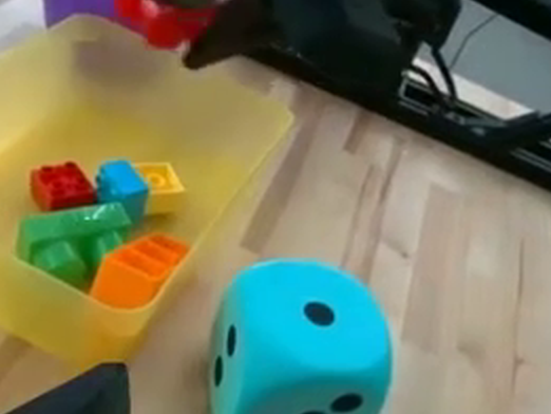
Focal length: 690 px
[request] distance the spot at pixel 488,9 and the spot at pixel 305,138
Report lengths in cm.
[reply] Roughly 58.7 centimetres in a straight line.
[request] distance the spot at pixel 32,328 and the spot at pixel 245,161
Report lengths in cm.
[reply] Roughly 24.0 centimetres in a straight line.
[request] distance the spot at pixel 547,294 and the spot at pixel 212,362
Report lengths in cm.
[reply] Roughly 32.3 centimetres in a straight line.
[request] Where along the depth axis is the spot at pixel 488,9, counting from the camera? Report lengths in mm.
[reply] The camera is 1074 millimetres from the spot at pixel 488,9.
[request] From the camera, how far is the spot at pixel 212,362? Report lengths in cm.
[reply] 38.2 centimetres.
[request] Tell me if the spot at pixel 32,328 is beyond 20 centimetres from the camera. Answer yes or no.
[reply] Yes.
